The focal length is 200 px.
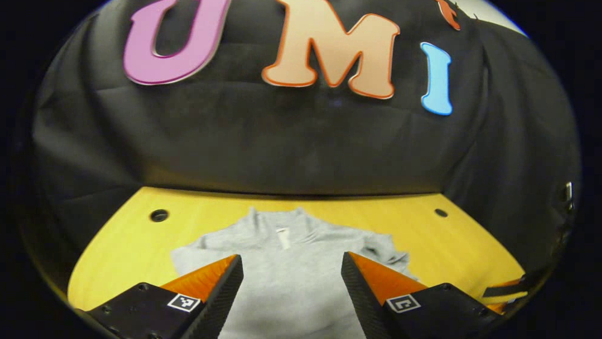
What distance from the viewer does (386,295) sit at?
76 millimetres

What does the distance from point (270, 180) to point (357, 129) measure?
0.819 feet

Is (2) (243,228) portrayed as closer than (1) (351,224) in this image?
Yes

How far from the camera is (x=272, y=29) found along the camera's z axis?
30.0cm

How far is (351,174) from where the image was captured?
0.486m

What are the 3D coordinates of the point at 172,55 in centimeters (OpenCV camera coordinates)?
(-27.3, -28.4, 27.4)

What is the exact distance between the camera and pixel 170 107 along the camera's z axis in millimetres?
334

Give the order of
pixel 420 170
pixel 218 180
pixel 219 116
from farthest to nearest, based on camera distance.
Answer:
1. pixel 420 170
2. pixel 218 180
3. pixel 219 116

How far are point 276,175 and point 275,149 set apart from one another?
2.76 inches

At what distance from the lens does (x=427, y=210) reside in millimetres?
515

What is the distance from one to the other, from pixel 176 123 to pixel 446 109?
0.745 metres

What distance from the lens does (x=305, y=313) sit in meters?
0.191

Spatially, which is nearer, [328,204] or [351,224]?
[351,224]

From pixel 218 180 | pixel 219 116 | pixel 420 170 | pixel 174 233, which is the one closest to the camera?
pixel 174 233

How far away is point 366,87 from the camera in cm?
39.8

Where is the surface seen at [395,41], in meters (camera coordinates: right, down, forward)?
(0.245, -0.374, 0.347)

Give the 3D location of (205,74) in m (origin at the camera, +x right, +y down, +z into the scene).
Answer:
(-0.195, -0.226, 0.320)

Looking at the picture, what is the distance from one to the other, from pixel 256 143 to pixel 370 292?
0.384 meters

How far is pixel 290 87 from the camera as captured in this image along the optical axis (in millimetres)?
371

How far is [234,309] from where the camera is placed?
0.185 m

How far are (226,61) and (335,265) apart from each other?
1.584 ft

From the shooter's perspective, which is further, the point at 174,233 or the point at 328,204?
the point at 328,204

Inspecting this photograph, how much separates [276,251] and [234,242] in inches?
3.18
